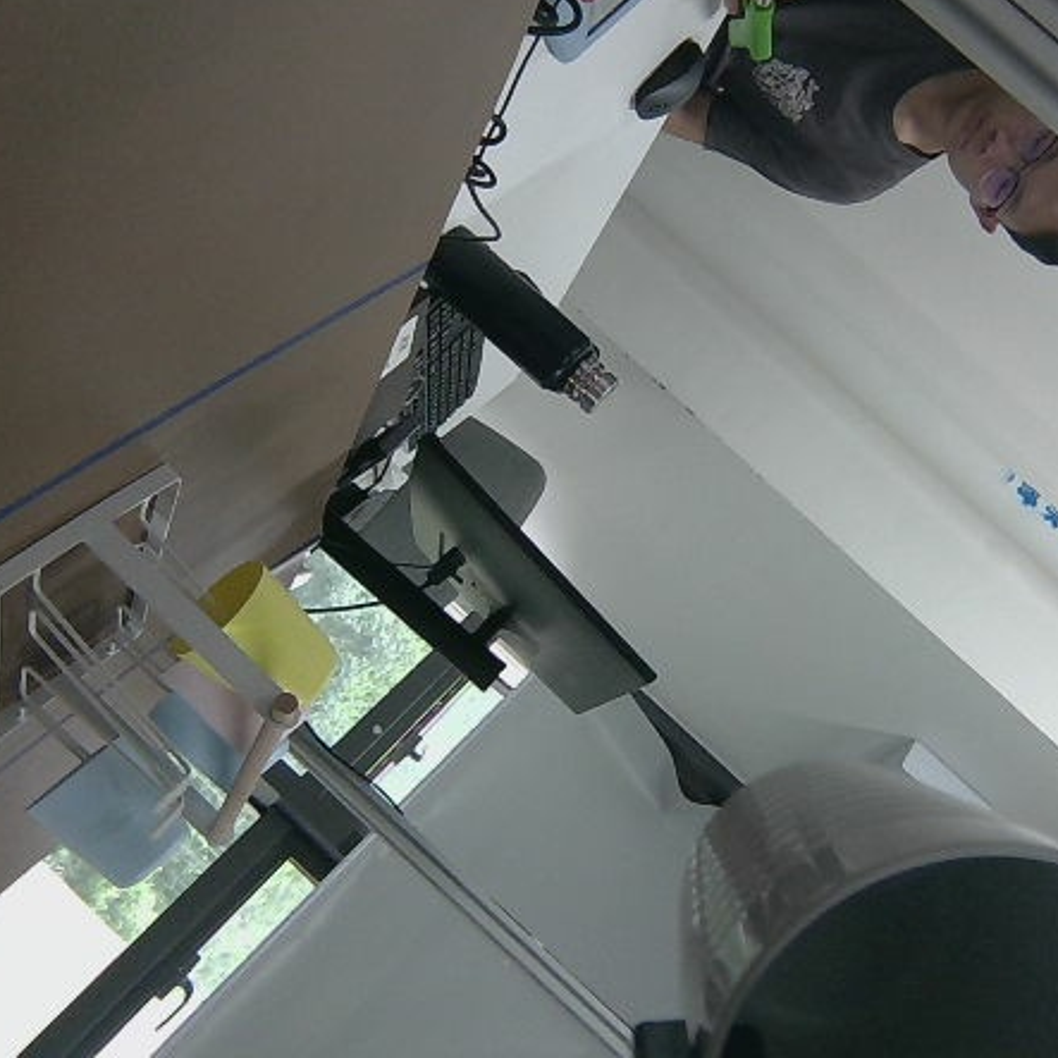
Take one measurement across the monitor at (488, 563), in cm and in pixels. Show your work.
Actual span ≈ 31.3 cm
Edge pixels: (411, 479), (614, 698)
Apparent span = √((614 - 411)² + (698 - 479)²) = 299 px
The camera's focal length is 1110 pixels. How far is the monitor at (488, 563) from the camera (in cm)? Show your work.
Distance from the camera = focal length × actual span / apparent span = 1110 × 31.3 / 299 = 116.2 cm
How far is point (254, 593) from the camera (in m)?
0.680
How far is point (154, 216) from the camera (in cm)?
49.3
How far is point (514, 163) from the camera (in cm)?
110.8
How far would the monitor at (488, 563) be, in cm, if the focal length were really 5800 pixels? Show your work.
Distance from the camera = focal length × actual span / apparent span = 5800 × 31.3 / 299 = 607.2 cm
